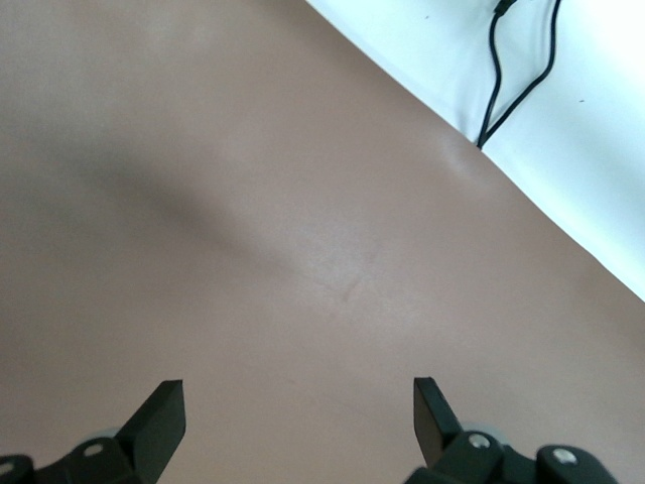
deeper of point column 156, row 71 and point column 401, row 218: Point column 401, row 218.
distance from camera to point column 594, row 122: 450 mm.
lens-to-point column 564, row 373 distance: 474 mm.
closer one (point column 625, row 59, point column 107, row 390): Point column 107, row 390.
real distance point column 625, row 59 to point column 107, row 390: 655 mm.
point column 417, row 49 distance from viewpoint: 401 mm.
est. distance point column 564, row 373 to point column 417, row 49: 417 mm.
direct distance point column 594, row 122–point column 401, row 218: 262 mm.
